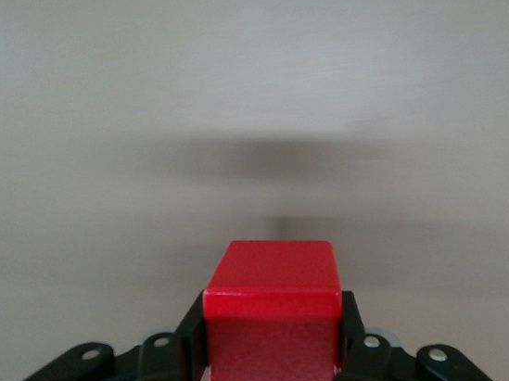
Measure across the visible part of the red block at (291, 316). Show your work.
Actual span: about 4.8 cm
Edge pixels: (205, 316), (340, 316)
Span in pixels = 340 - 205 = 135 px
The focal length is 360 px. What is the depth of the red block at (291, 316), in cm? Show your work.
Distance = focal length * actual span / span in pixels = 360 * 4.8 / 135 = 12.8 cm
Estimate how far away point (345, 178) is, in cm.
24.9
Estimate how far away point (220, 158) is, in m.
0.246
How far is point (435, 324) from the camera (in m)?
0.271
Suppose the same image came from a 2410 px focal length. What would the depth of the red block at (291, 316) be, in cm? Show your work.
Distance = focal length * actual span / span in pixels = 2410 * 4.8 / 135 = 85.7 cm
